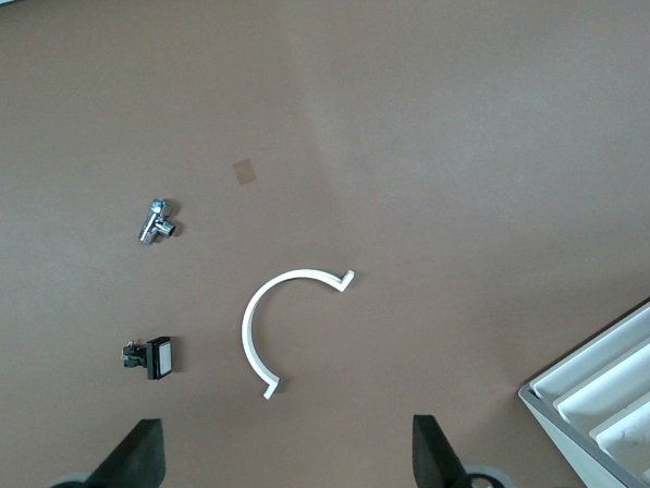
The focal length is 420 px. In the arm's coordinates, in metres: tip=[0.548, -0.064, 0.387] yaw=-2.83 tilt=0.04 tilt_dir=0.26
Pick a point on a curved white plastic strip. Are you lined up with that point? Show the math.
Curved white plastic strip: at (339, 283)
Going straight down, the gripper lands at: (322, 288)
Error right in the image ≈ 0.021 m
Error up in the image ≈ 0.008 m
Image right, in the arm's axes = (cos(yaw), sin(yaw)) = (cos(-2.83), sin(-2.83)) = (-0.952, -0.307)
Image up, in the arm's axes = (-sin(yaw), cos(yaw)) = (0.307, -0.952)
Move = error right × image right + error up × image up = 0.021 × (-0.952, -0.307) + 0.008 × (0.307, -0.952) = (-0.018, -0.014) m
Goal = tip + move = (0.548, -0.064) + (-0.018, -0.014) = (0.530, -0.078) m
Distance to move = √((-0.018)² + (-0.014)²) = 0.023 m
Lined up (within 0.02 m)? 0.023 ≥ 0.02, so no
